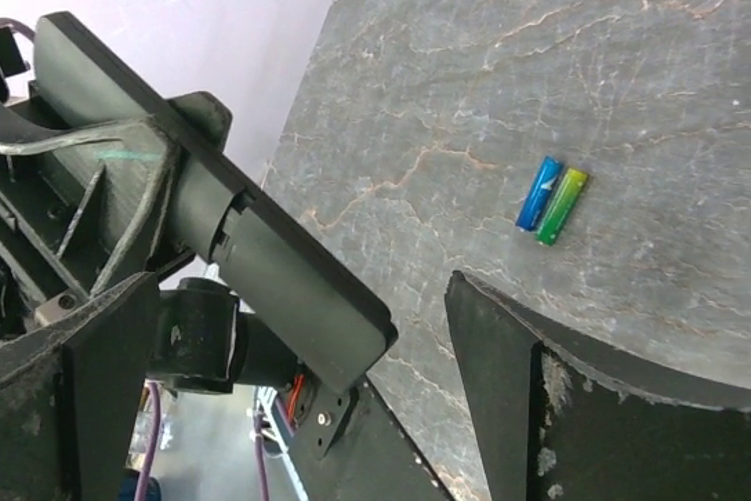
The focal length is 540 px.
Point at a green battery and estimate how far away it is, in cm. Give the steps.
Location: (573, 182)
Endpoints: (543, 241), (578, 170)
Size in the image = sqrt((578 - 543)^2 + (241 - 170)^2) = 79 px
Physical size: about 4.2 cm
Depth = focal length * physical size / size in the image = 540 * 4.2 / 79 = 28.7 cm
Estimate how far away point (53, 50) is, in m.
0.18
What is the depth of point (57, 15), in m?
0.18
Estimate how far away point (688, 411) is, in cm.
5.7
